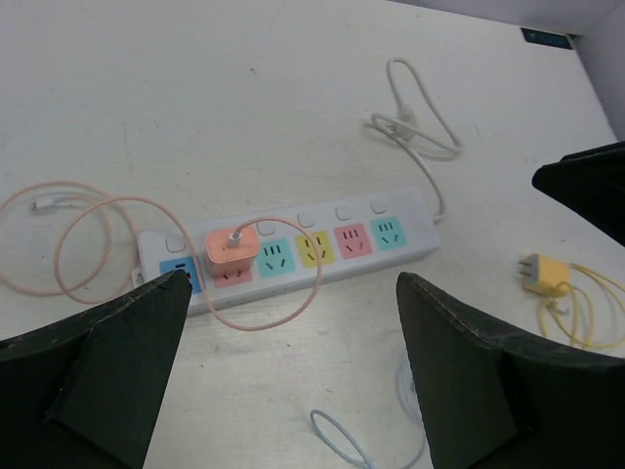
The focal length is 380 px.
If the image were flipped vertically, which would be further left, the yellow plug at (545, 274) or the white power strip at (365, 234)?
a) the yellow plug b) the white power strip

b) the white power strip

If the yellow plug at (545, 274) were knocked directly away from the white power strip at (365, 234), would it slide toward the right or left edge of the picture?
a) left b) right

b) right

